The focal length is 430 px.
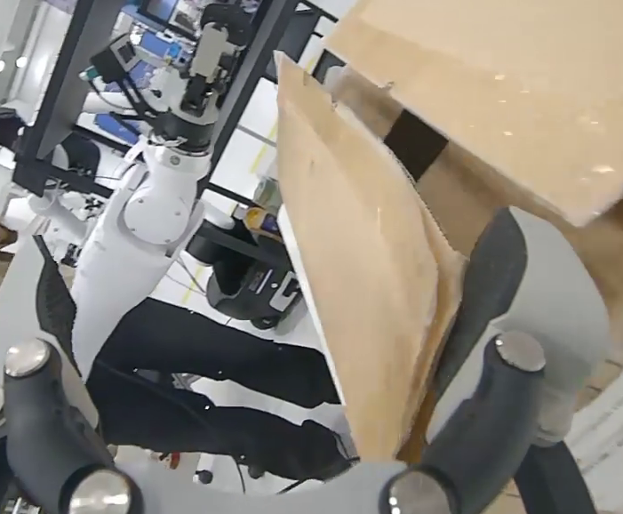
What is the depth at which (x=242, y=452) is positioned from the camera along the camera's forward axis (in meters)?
1.048

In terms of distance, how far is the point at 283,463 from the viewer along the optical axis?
109.4 cm

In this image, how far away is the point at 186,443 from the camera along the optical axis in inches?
38.85

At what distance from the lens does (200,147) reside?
1.550 feet

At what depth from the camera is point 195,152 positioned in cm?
47.3

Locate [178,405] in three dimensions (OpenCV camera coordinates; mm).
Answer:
(-297, 331, 968)

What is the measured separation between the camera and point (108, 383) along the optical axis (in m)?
0.902

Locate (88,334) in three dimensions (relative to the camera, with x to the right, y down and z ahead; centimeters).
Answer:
(-30.7, 11.3, 58.4)

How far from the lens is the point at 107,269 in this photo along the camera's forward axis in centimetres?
53.1

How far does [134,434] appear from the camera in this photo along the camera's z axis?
36.43 inches

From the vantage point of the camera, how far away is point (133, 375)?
947 millimetres
